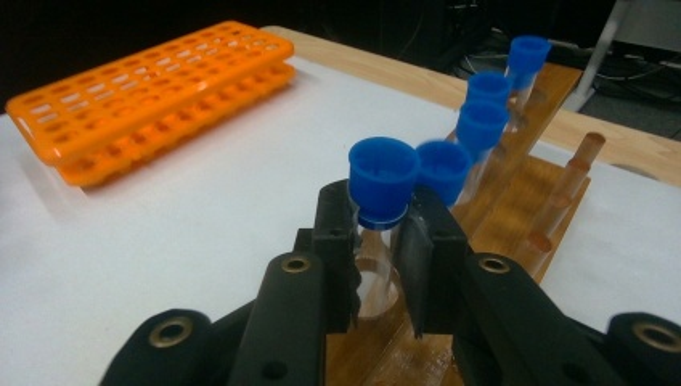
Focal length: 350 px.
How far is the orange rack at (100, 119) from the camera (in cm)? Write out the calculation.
Real span ~ 22.9 cm
Opposite edges: (32, 148), (288, 57)
Span in pixels = sqrt((288 - 32)**2 + (148 - 57)**2) = 272 px
Depth = focal length * real span / span in pixels = 350 * 22.9 / 272 = 29.5 cm
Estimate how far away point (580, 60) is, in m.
1.64
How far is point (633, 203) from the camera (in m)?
0.24
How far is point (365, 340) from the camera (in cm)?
9.4
